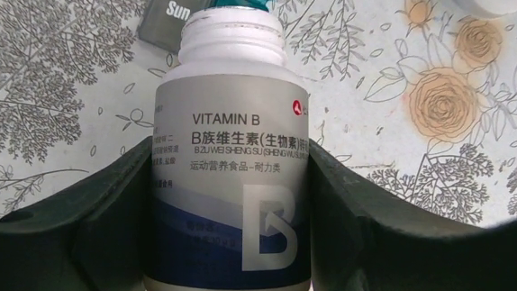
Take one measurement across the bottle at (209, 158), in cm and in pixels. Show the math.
Real span ≈ 4.5 cm
Endpoints: (152, 158), (307, 158)
Apparent span = 307 - 152 = 155 px
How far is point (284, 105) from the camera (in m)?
0.110
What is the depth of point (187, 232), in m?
0.099
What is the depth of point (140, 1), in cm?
20.9
